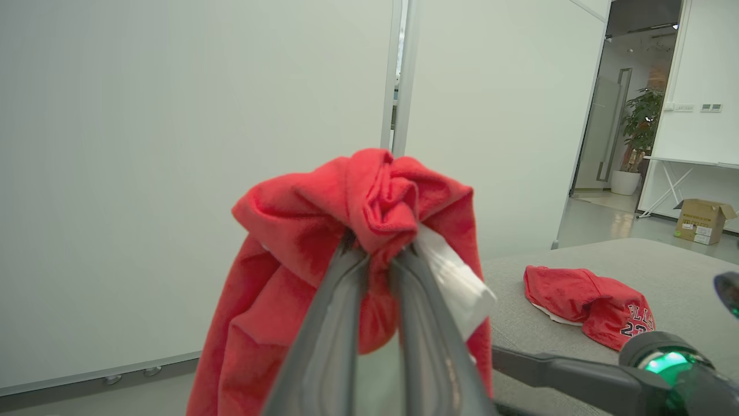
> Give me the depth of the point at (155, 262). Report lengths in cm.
66.1
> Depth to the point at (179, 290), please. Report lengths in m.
0.701
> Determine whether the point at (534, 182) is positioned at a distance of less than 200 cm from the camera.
Yep
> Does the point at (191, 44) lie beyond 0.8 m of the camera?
Nope
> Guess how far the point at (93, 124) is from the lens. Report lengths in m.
0.543
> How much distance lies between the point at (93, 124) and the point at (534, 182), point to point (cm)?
141.7
